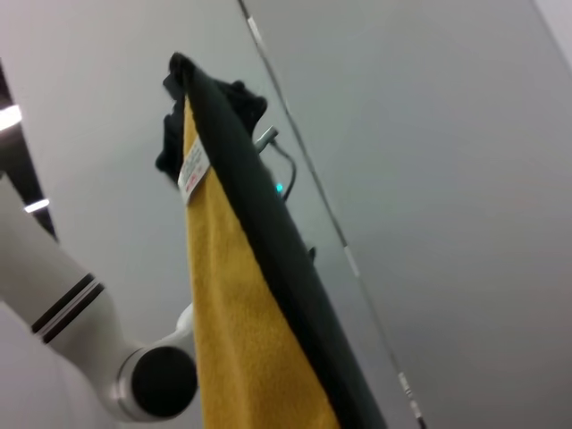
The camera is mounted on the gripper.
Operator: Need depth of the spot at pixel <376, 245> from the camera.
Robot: Its depth is about 29.9 in.
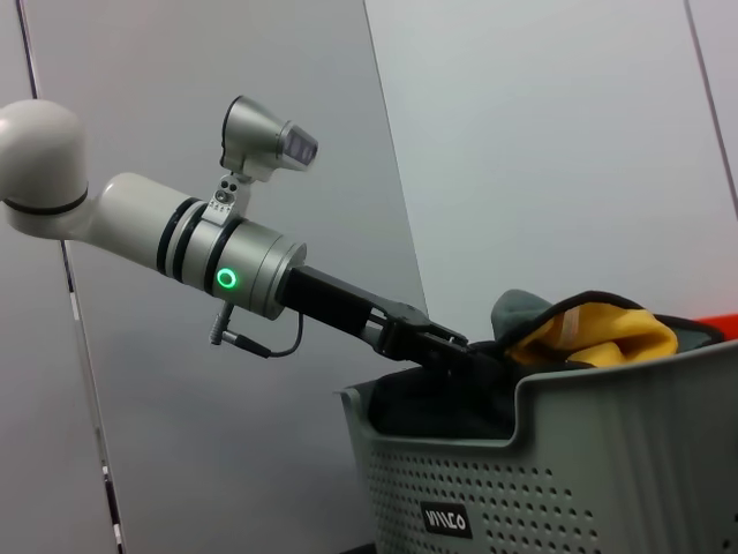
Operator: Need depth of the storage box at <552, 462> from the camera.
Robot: Its depth is about 15.1 in.
